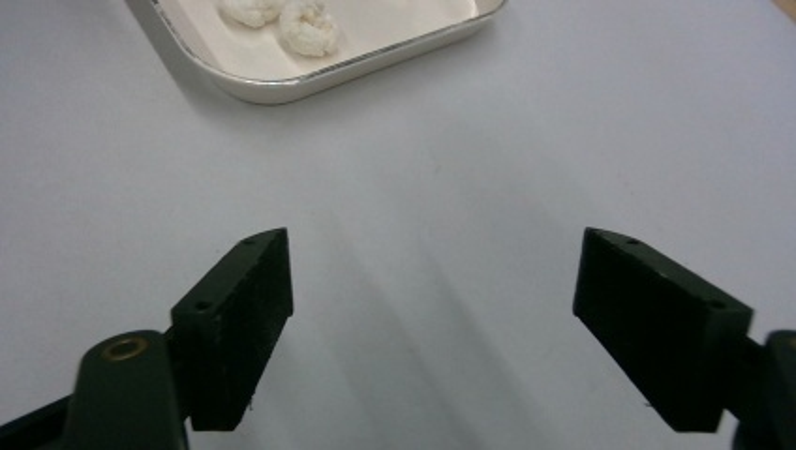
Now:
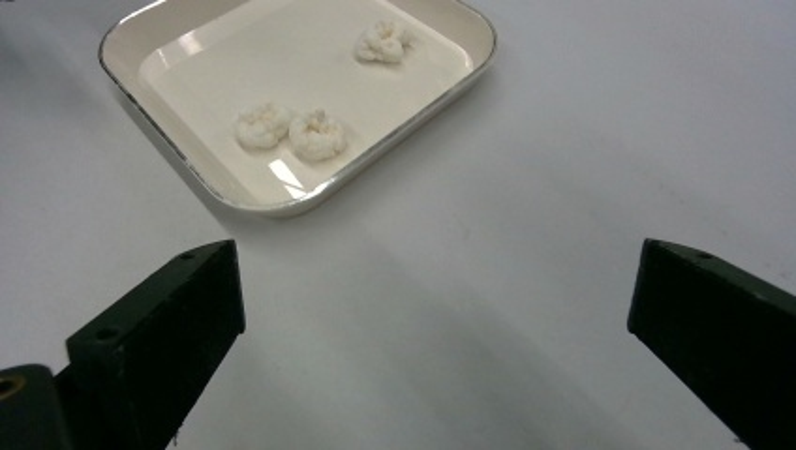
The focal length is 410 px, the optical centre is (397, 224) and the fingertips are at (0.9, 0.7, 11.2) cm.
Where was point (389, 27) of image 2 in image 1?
out of view
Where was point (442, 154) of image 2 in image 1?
[429, 88]
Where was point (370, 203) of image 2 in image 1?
[348, 114]
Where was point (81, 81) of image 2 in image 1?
out of view
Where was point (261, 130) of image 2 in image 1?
[249, 3]
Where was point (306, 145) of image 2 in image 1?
[296, 34]
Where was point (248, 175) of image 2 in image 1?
[223, 50]
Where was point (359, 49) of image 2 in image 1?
out of view
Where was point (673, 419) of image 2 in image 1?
[583, 372]
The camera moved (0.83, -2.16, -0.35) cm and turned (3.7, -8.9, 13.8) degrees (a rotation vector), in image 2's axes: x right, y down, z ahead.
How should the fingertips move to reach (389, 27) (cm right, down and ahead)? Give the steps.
Match in image 1: out of view, so can't triangulate
Estimated depth ~ 20.4 cm
Right of the camera = (x - centre x) * depth / focal length = (389 - 397) * 20.4 / 410 = -0.4 cm
Down from the camera = (y - centre y) * depth / focal length = (27 - 224) * 20.4 / 410 = -9.8 cm
From the fingertips = (right, down, depth) - fingertips = (-0.4, -9.8, 20.4) - (0.9, 0.7, 11.2) = (-1.3, -10.5, 9.2) cm
If I closed now, would that point be between the fingertips? no
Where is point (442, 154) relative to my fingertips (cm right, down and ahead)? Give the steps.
Match in image 1: (429, 88)
Lens distortion: small
Corrected for the turn = (429, 88) rotated by (-3.7, 8.9, -13.8) degrees = (462, 103)
Parallax in y = 103 - 154 = -51 px
Pixels from centre = 103 - 224 = -121 px
Depth = (focal length * move down - pixels from centre * move ahead) / parallax = (410 * (-2.16) - (-121) * (-0.35)) / (-51) = (-885.6 - 42.35) / (-51) = -927.95 / (-51) = 18.2 cm
Right of the camera = (x - centre x) * depth / focal length = (442 - 397) * 18.2 / 410 = 2.0 cm
Down from the camera = (y - centre y) * depth / focal length = (154 - 224) * 18.2 / 410 = -3.1 cm
From the fingertips = (right, down, depth) - fingertips = (2.0, -3.1, 18.2) - (0.9, 0.7, 11.2) = (1.1, -3.8, 7.0) cm
If I closed now, would that point be between the fingertips? no
